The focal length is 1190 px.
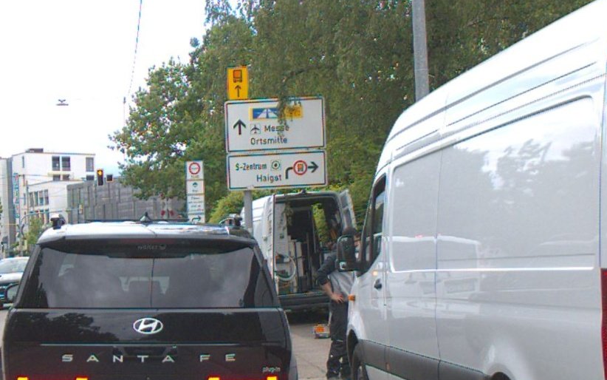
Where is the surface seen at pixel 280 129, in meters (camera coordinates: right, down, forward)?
(-0.46, -1.16, 24.27)

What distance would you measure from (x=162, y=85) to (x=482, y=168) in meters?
57.1

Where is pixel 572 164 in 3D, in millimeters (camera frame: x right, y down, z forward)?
(1279, -112, 5944)

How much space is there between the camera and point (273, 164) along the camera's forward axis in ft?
79.6

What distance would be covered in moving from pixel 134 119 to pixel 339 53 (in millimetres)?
43675

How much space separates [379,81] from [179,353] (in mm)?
15398

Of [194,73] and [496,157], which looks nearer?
[496,157]

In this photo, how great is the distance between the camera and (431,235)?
841 cm

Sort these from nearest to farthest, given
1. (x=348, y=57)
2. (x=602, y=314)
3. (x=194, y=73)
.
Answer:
1. (x=602, y=314)
2. (x=348, y=57)
3. (x=194, y=73)

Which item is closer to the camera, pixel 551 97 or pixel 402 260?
pixel 551 97

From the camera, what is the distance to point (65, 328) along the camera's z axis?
21.6 ft

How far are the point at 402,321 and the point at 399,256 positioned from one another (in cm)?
64

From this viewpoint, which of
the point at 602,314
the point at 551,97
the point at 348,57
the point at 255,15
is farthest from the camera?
the point at 255,15

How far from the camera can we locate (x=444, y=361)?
320 inches

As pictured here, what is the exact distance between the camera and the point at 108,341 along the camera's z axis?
21.4 feet

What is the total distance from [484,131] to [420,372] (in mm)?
2141

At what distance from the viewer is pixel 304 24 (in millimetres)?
23719

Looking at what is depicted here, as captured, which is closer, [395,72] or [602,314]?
[602,314]

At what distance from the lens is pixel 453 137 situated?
8.09 m

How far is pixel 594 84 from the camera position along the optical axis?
228 inches

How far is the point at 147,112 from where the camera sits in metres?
63.5

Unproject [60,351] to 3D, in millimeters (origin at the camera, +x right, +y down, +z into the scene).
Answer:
(-1346, 851, 6494)

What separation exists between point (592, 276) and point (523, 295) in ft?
3.02
